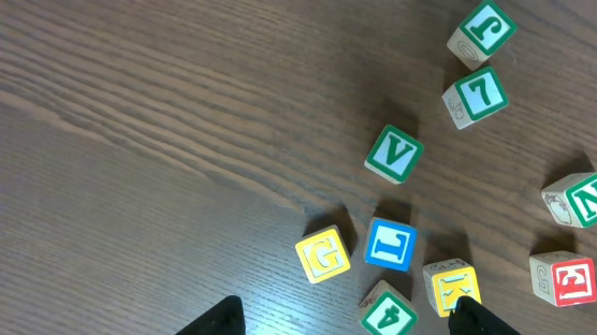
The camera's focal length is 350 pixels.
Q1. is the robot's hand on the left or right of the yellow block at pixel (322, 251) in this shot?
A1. right

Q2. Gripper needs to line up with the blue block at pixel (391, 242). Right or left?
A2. right

